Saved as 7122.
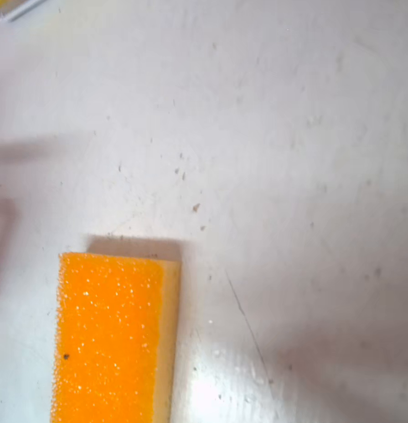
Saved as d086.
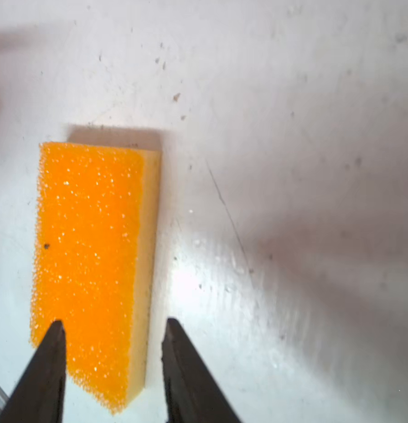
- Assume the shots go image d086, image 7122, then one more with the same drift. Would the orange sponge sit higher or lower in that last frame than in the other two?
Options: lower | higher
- lower
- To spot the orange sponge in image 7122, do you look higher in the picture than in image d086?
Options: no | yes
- no
